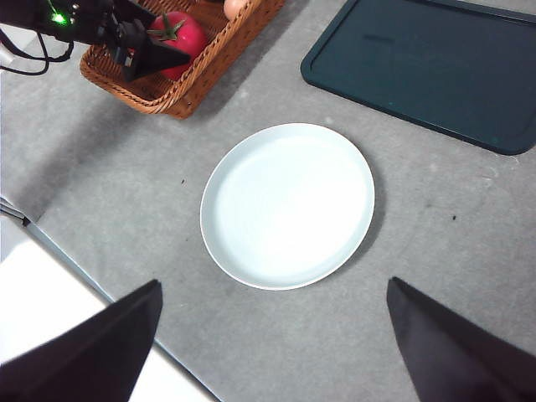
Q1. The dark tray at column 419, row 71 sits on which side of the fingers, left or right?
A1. right

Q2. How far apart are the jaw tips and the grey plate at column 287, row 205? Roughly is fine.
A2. approx. 28 centimeters

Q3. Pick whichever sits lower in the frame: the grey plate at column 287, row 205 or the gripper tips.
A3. the gripper tips

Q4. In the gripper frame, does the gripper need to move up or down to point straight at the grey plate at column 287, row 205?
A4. down

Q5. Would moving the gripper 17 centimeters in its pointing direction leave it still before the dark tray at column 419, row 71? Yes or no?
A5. yes

